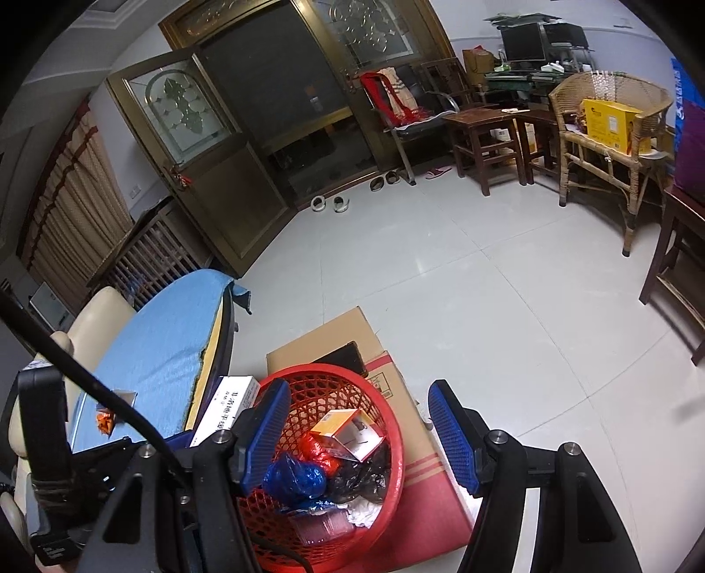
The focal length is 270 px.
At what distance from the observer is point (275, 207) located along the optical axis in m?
2.260

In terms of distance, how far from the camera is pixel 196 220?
1606 millimetres

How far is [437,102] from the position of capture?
68.99 inches

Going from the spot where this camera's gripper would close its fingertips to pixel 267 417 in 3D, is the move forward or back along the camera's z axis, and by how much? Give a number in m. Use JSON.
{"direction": "back", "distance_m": 0.036}

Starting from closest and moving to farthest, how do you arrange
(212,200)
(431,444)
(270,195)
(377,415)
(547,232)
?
1. (377,415)
2. (431,444)
3. (547,232)
4. (212,200)
5. (270,195)

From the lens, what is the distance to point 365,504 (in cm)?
25.7

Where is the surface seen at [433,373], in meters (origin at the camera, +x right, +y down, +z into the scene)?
(0.262, 0.211, 0.876)

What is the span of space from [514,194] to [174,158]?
7.403 feet

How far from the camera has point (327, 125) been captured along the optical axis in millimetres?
2052

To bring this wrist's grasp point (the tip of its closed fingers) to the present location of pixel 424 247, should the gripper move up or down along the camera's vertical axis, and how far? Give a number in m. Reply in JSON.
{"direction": "up", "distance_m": 0.362}

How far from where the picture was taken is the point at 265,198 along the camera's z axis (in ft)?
7.043

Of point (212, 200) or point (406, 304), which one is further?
point (212, 200)

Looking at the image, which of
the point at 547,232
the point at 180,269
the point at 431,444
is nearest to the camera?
the point at 431,444

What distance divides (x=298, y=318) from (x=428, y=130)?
5.018ft

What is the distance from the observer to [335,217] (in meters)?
2.031

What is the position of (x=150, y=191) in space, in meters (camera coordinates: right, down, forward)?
(-2.080, -1.203, 1.954)

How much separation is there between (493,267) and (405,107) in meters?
1.624

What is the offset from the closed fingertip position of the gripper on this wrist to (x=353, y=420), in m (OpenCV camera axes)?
(-0.005, 0.090, 0.168)

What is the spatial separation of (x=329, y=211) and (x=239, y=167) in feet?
2.829

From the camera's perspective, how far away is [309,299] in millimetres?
1430

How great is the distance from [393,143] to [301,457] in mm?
2492

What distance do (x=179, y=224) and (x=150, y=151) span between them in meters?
0.695

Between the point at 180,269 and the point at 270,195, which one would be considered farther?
the point at 270,195

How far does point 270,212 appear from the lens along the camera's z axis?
2.211 m

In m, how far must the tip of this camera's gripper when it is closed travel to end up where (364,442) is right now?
0.193

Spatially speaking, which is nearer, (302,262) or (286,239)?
(302,262)

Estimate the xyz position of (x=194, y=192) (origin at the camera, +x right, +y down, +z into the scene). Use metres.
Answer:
(-1.143, -0.840, 1.541)
